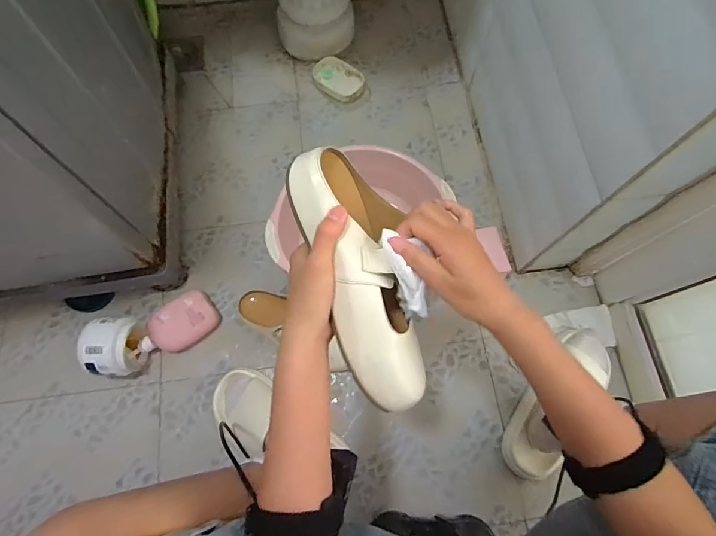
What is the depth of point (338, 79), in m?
0.95
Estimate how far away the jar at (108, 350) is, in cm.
70.4
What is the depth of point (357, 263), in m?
0.34
